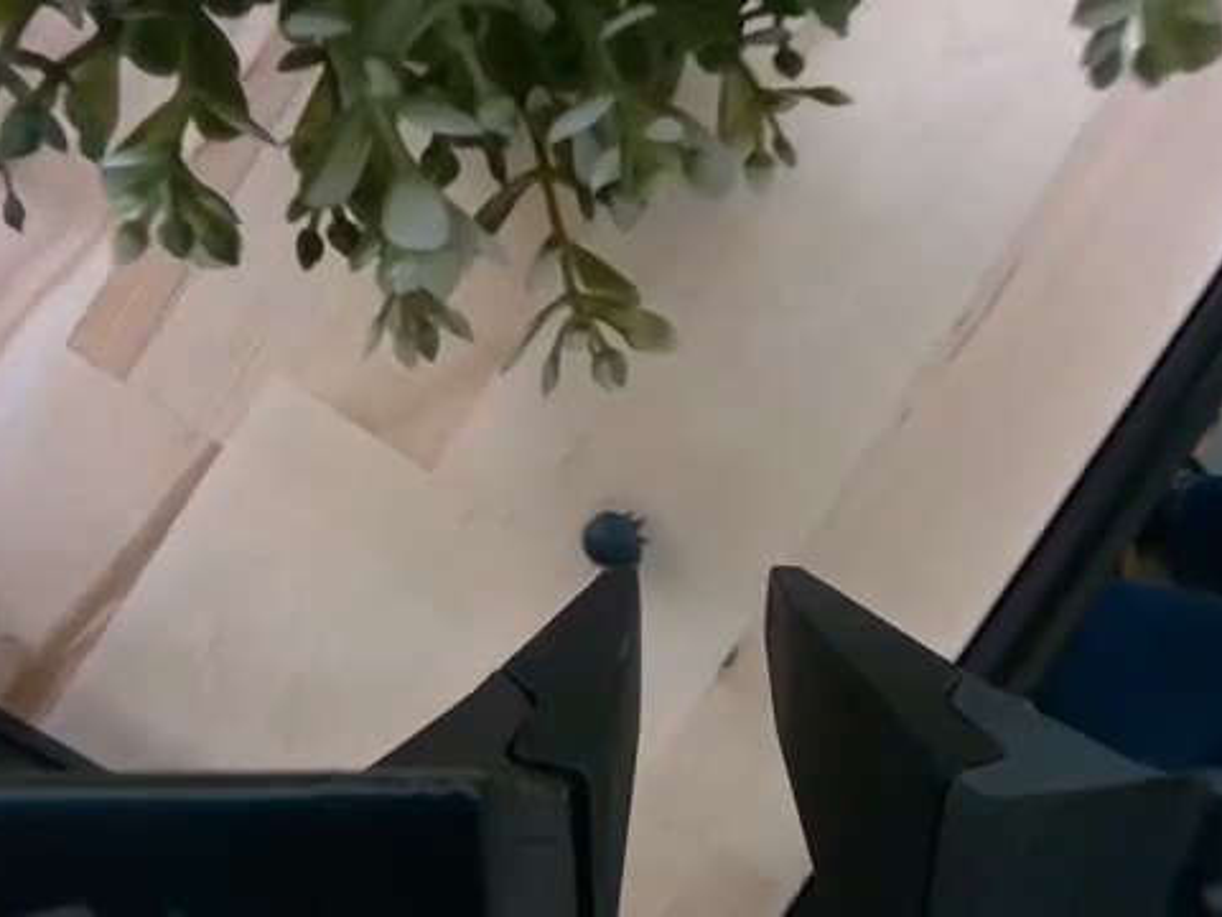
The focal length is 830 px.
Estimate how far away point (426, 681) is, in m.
0.208
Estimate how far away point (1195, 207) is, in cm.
21.8
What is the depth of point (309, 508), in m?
0.203
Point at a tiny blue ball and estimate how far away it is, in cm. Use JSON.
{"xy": [614, 538], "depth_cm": 20.6}
